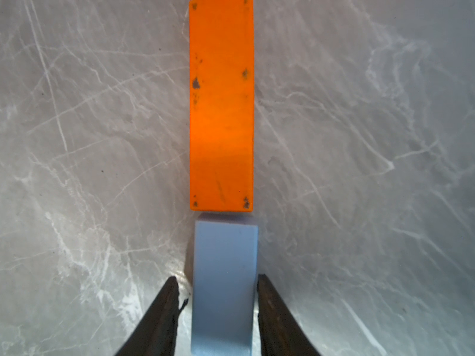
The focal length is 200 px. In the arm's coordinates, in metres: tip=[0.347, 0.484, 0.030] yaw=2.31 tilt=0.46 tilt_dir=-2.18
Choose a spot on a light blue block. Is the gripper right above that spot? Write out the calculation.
Light blue block: at (225, 247)
Spot straight below the gripper: (220, 287)
Gap right in the picture ≈ 0.003 m
Gap up in the picture ≈ 0.020 m
Picture right, in the arm's axes = (cos(yaw), sin(yaw)) = (cos(2.31), sin(2.31)) = (-0.674, 0.739)
Picture up, in the arm's axes = (-sin(yaw), cos(yaw)) = (-0.739, -0.674)
Move = gap right · picture right + gap up · picture up = 0.003 · (-0.674, 0.739) + 0.020 · (-0.739, -0.674) = (-0.017, -0.011) m
New position = tip + move = (0.347, 0.484) + (-0.017, -0.011) = (0.330, 0.473) m
Distance to move = √((-0.017)² + (-0.011)²) = 0.02025 m
Lined up (within 0.02 m)? 0.02025 ≥ 0.02, so no
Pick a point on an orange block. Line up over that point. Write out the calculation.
Orange block: at (221, 108)
Spot straight below the gripper: (220, 287)
Gap right in the picture ≈ 0.001 m
Gap up in the picture ≈ 0.077 m
Picture right, in the arm's axes = (cos(yaw), sin(yaw)) = (cos(2.31), sin(2.31)) = (-0.674, 0.739)
Picture up, in the arm's axes = (-sin(yaw), cos(yaw)) = (-0.739, -0.674)
Move = gap right · picture right + gap up · picture up = 0.001 · (-0.674, 0.739) + 0.077 · (-0.739, -0.674) = (-0.058, -0.051) m
New position = tip + move = (0.347, 0.484) + (-0.058, -0.051) = (0.289, 0.433) m
Distance to move = √((-0.058)² + (-0.051)²) = 0.077 m
Lined up before the move (within 0.02 m)? 0.077 ≥ 0.02, so no
